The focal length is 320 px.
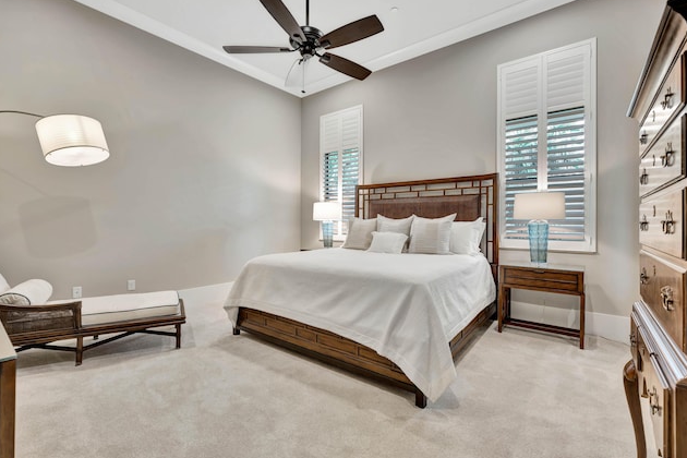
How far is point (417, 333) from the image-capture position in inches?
78.8

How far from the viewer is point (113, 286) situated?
3.67 metres

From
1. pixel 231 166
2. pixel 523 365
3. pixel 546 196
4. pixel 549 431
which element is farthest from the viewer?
pixel 231 166

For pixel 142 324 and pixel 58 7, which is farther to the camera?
pixel 58 7

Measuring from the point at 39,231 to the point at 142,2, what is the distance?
8.71 ft

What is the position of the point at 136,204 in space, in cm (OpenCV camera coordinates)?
(-247, -29, 384)

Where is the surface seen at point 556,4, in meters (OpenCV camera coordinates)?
(2.27, -2.39, 3.39)

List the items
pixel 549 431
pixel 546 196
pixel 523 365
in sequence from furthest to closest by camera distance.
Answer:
pixel 546 196 > pixel 523 365 > pixel 549 431

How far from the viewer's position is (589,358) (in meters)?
2.67

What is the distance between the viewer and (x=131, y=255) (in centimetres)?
379

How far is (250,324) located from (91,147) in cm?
211

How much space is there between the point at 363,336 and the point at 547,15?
3931mm

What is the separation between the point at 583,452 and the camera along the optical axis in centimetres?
159

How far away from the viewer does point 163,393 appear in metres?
2.15

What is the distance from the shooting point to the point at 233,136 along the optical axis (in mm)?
4819

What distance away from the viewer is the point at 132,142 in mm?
3790

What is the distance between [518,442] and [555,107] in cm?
326

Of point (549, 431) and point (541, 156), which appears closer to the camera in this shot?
point (549, 431)

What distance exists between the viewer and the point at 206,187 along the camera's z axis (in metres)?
4.50

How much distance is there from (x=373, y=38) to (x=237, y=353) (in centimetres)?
404

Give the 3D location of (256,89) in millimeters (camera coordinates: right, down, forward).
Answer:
(-1392, -2234, 5130)

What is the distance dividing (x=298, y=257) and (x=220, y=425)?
5.11 feet

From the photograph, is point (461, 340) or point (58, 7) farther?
point (58, 7)
